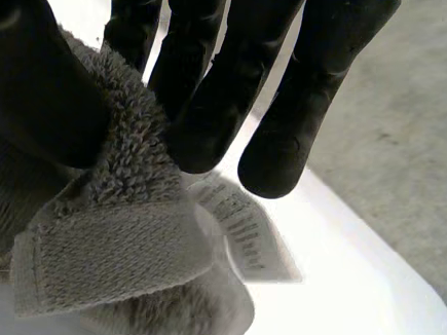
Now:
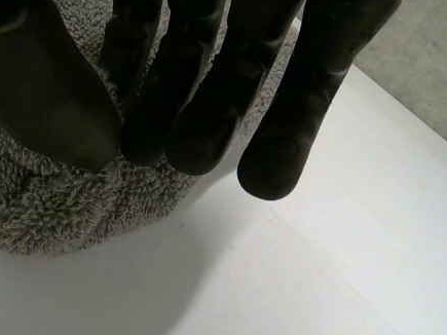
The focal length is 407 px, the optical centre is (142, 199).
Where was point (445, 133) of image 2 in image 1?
[323, 175]
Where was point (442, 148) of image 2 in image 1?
[319, 190]
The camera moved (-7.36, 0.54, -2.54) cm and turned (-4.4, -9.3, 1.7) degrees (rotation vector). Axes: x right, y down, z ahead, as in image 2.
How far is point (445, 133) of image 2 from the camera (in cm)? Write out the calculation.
Match in image 1: (323, 175)
Lens distortion: too large to triangulate
Depth ≈ 60.3 cm
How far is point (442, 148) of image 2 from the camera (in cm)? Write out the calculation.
Match in image 1: (319, 190)
Lens distortion: too large to triangulate
Depth ≈ 57.2 cm
